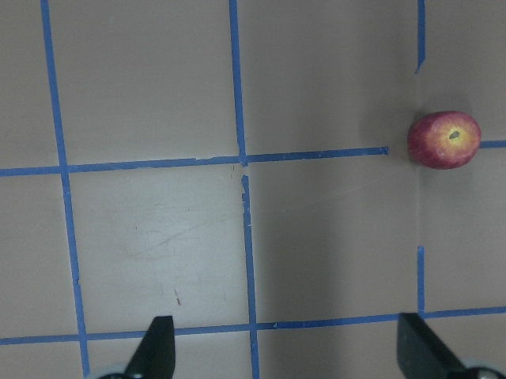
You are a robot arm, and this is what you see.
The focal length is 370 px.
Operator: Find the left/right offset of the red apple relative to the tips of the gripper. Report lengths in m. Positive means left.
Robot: -0.207
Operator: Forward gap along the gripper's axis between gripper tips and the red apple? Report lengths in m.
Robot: 0.283
